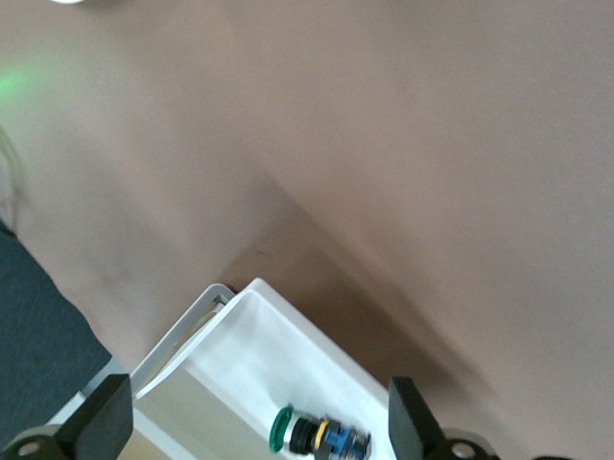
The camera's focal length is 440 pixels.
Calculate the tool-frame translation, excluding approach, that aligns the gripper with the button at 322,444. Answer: 4.1 centimeters to the right and 14.1 centimeters down
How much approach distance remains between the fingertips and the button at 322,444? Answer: 20.7 centimeters
